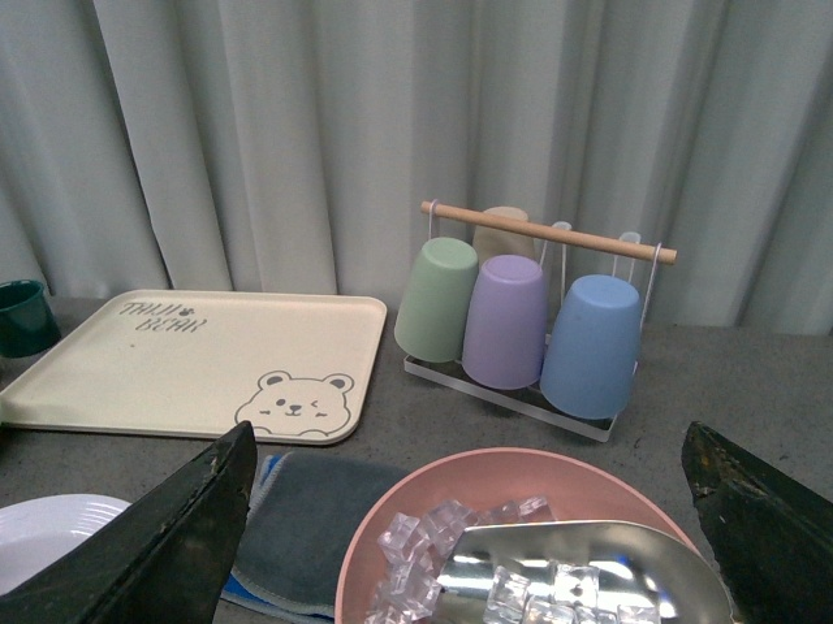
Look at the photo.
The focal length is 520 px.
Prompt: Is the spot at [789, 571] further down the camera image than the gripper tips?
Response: Yes.

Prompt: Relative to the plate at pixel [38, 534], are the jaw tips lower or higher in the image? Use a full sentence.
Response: The jaw tips are higher in the image.

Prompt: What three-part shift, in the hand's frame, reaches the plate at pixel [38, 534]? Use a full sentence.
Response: Expressed in the hand's own frame, the displacement to the plate at pixel [38, 534] is 29.2 cm left, 26.3 cm down and 17.4 cm forward.

